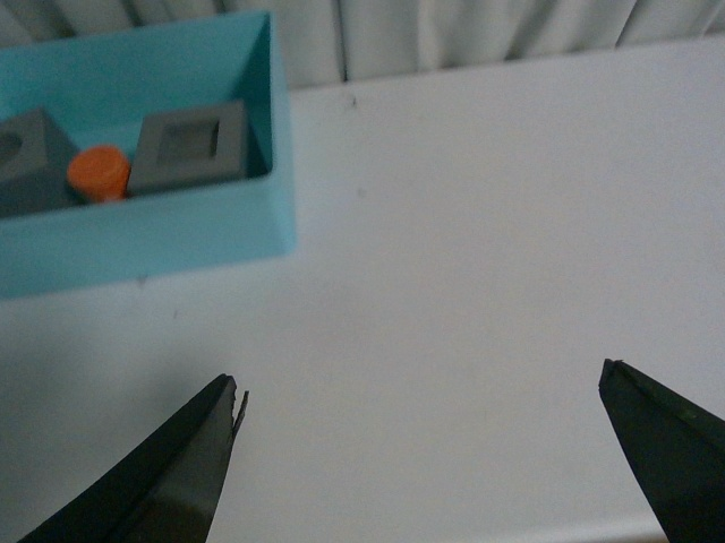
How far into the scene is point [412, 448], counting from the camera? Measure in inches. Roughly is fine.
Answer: 12 in
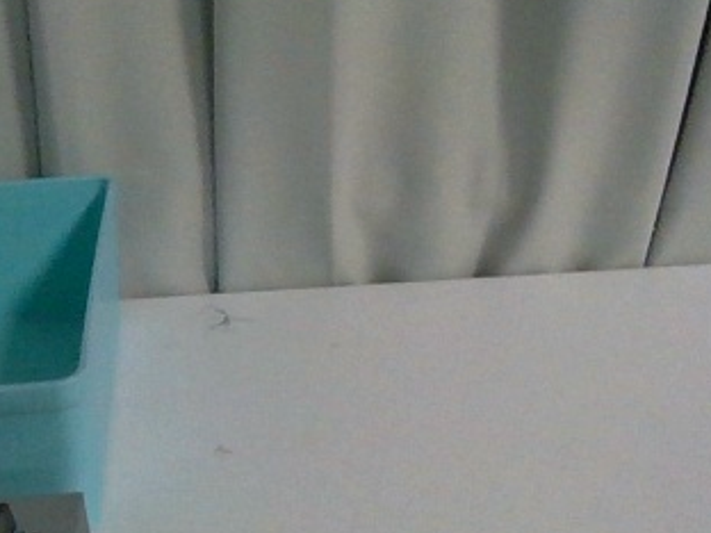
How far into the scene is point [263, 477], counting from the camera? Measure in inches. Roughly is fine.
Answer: 19 in
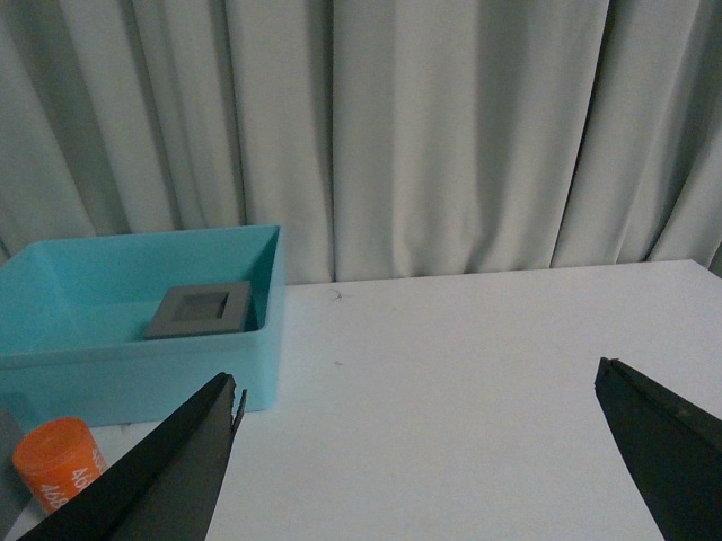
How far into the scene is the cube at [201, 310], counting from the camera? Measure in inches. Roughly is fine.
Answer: 18 in
